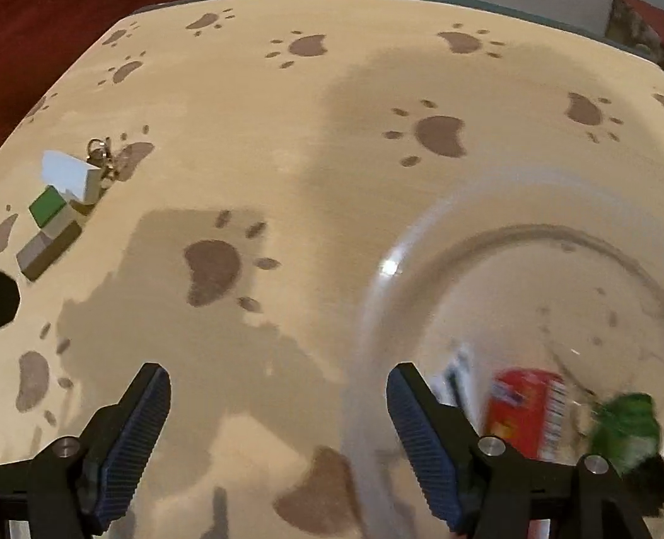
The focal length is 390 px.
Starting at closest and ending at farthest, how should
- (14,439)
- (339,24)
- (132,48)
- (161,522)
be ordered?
1. (161,522)
2. (14,439)
3. (339,24)
4. (132,48)

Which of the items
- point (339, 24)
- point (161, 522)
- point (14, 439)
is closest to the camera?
point (161, 522)

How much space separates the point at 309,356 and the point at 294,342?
11 millimetres

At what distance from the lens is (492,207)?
223mm

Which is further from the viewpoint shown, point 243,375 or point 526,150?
point 526,150

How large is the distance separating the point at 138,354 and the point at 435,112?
0.851ft

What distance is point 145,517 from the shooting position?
0.523 ft

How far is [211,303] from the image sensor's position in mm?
214

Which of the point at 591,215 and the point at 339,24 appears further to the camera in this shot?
the point at 339,24

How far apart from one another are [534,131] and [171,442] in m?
0.312

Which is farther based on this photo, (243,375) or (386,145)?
(386,145)

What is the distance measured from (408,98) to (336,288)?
6.45 inches

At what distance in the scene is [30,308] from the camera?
0.746 feet

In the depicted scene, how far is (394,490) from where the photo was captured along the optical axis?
0.526 feet

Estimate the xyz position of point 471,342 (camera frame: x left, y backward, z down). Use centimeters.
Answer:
(-7.2, -18.9, 3.7)

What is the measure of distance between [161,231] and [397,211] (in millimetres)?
154

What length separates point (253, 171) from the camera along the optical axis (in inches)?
10.07

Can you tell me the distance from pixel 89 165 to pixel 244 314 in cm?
18.2

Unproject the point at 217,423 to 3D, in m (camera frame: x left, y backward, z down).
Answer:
(0.057, -0.183, 0.080)

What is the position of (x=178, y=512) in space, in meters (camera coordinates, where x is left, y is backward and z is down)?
(0.075, -0.161, 0.127)

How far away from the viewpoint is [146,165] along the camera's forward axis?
275mm

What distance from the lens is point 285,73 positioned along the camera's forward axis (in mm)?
305

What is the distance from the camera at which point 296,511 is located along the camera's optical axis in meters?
0.160
